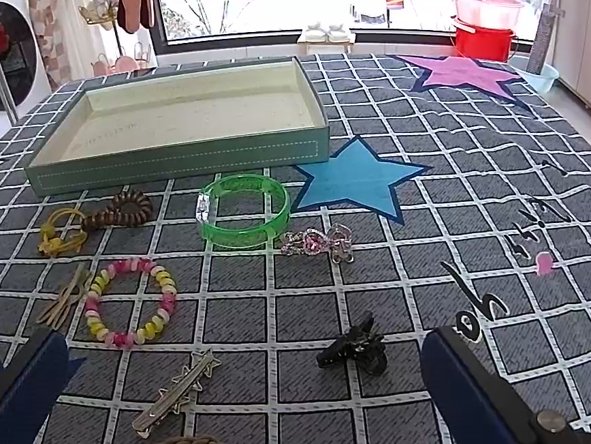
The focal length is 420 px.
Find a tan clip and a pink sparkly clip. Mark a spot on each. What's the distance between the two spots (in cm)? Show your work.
Tan clip: at (67, 296), depth ≈ 26.9 cm
Pink sparkly clip: at (318, 246), depth ≈ 28.0 cm
Offset across the image ≈ 17.7 cm
Depth offset = 28.0 − 26.9 = 1.1 cm
Total distance = √(offset across the image² + depth offset²) = √(17.7² + 1.1²) = 17.7 cm
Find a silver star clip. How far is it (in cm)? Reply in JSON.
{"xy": [178, 392], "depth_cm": 20.2}
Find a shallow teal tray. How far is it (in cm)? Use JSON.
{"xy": [178, 161], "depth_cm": 36.3}
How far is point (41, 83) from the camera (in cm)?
182.2
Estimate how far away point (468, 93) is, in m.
0.461
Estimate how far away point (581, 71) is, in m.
1.439
